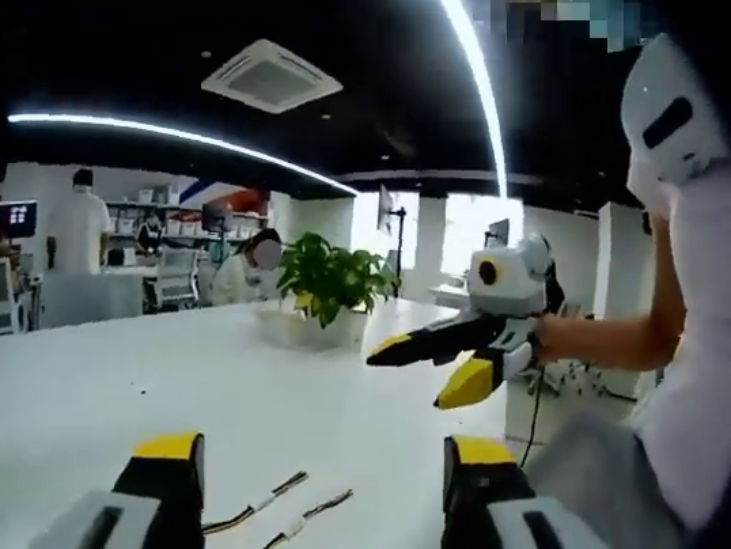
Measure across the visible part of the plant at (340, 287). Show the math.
Real span ~ 29.6 cm
Opposite edges: (283, 268), (375, 299)
Span in the image = sqrt((375 - 283)**2 + (299 - 268)**2) = 97 px
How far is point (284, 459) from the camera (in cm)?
35.1
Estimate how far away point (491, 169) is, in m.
3.712
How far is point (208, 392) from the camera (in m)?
0.506
